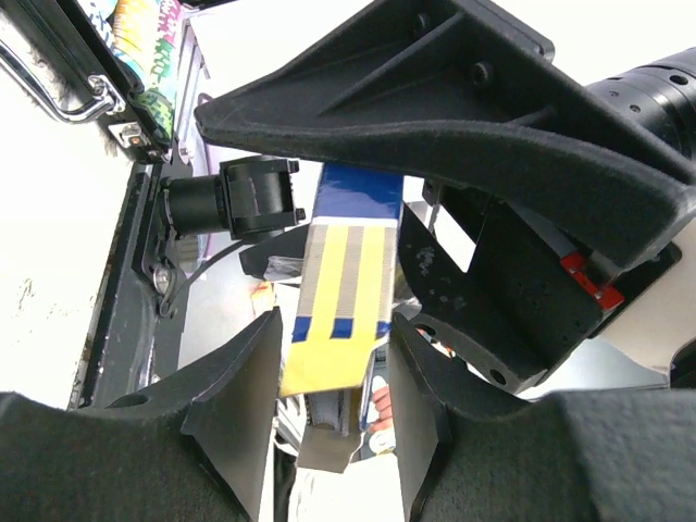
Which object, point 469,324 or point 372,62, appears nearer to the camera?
point 372,62

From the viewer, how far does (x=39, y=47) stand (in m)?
0.282

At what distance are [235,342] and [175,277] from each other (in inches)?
14.88

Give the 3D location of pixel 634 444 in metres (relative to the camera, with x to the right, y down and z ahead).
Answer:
(0.021, 0.013, 0.031)

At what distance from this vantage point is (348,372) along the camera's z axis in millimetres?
103

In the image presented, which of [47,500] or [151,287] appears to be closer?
[47,500]

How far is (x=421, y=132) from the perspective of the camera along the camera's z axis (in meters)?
0.101

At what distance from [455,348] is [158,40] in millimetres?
398

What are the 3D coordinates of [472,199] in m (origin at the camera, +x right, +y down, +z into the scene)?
(0.045, -0.025, 0.159)

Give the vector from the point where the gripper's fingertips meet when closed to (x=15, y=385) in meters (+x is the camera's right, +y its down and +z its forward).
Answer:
(-0.183, 0.049, 0.089)

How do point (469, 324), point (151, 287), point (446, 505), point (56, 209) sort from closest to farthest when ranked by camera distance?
point (446, 505) < point (469, 324) < point (56, 209) < point (151, 287)

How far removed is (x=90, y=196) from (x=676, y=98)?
0.365m

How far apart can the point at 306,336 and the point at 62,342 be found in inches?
9.96

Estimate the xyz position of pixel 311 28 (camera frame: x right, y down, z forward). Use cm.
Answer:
(-5.8, -34.2, 60.9)

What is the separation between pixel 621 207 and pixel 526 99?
37 mm

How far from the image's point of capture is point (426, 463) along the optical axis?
3.09 inches

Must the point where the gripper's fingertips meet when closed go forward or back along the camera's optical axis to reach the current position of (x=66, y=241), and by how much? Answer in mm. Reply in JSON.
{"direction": "forward", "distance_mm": 147}

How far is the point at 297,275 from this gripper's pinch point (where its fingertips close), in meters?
0.028

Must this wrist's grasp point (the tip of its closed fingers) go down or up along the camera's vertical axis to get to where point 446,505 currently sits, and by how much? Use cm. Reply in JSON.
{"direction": "down", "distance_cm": 2.1}

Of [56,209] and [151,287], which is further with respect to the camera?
[151,287]

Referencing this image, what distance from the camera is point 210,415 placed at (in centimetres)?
7.9

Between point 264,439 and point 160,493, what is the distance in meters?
0.070

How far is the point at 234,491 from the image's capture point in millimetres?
94

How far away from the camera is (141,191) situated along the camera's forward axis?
418mm

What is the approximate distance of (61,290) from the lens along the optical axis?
284mm

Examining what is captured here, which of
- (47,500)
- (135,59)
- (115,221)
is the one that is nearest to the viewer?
(47,500)

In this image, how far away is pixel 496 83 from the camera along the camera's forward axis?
11.2cm
